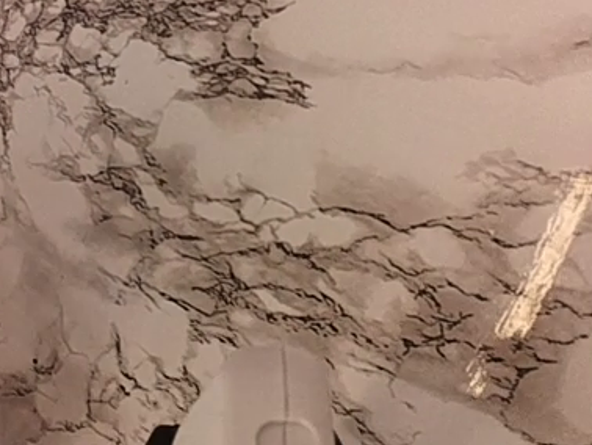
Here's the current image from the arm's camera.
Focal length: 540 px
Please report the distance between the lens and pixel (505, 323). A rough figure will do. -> 0.17 m
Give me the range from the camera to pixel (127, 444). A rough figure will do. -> 0.22 m
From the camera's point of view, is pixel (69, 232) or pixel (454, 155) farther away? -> pixel (69, 232)
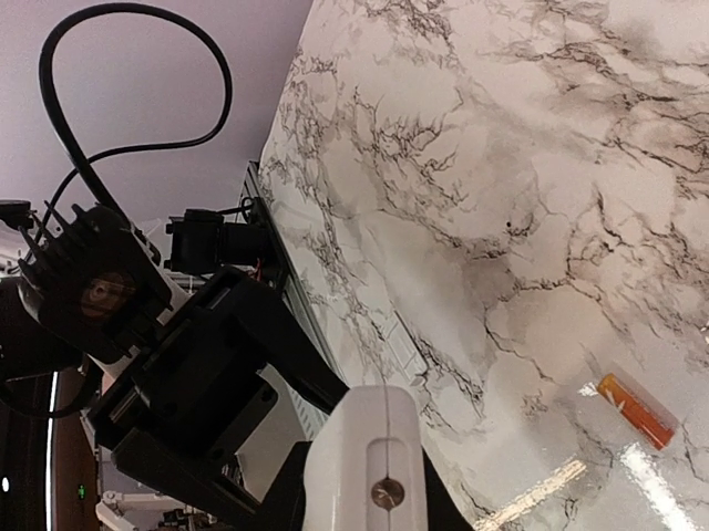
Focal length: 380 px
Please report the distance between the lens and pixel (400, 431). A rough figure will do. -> 0.06 m
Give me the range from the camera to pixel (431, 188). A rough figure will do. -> 0.26 m
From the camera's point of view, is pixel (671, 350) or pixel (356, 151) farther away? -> pixel (356, 151)
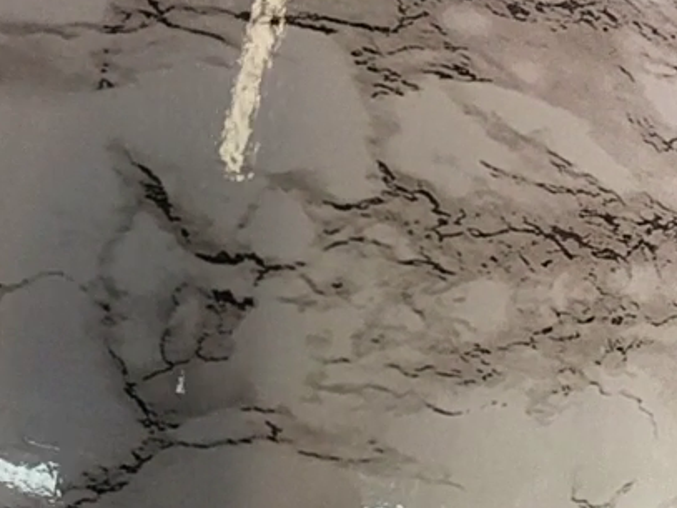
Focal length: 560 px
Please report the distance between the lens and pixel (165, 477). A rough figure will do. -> 0.09 m
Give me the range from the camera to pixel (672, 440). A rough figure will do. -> 0.12 m
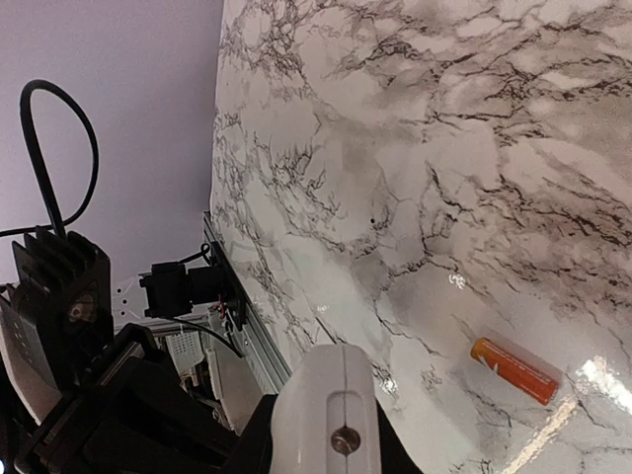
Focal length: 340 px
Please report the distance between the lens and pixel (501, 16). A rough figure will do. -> 0.11 m
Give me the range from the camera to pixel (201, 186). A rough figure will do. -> 0.68 m
